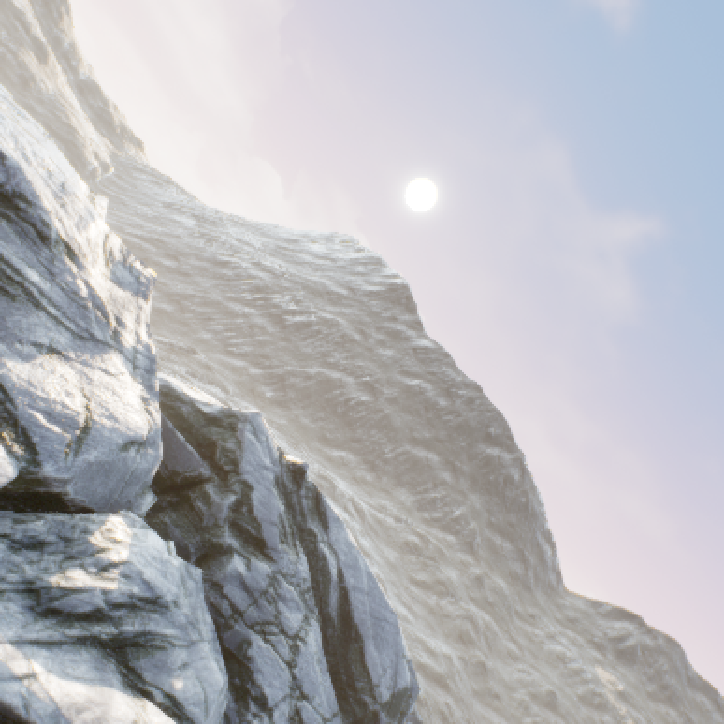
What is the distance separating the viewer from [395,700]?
2127cm

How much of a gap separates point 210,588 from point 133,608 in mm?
4615

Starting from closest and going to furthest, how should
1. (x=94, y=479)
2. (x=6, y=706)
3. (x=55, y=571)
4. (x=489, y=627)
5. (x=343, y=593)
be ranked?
(x=6, y=706) → (x=55, y=571) → (x=94, y=479) → (x=343, y=593) → (x=489, y=627)

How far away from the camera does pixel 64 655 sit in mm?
9891

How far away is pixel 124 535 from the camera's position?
13.2 meters

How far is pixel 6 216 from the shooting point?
1297 cm

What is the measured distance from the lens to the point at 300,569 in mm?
19450

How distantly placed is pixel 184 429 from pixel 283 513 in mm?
4814

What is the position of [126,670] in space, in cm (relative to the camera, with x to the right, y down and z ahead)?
(-460, 601, 1098)

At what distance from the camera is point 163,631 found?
12.2m

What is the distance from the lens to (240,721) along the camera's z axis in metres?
14.5

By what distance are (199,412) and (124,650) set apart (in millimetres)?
11419

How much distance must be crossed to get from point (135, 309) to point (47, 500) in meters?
6.80

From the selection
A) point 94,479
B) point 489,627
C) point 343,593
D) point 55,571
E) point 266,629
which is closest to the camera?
point 55,571

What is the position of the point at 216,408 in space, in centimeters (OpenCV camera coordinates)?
(-557, 182, 2209)

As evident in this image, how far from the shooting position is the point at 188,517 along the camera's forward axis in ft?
60.6

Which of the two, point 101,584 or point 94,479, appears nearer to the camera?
point 101,584

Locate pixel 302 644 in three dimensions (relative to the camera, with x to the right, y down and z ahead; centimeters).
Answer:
(-186, 856, 1749)

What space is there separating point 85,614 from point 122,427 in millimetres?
4257

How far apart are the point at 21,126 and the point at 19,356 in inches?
300

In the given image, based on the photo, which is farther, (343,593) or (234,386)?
(234,386)

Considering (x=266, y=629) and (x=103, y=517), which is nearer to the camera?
(x=103, y=517)

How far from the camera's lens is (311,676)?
56.3ft
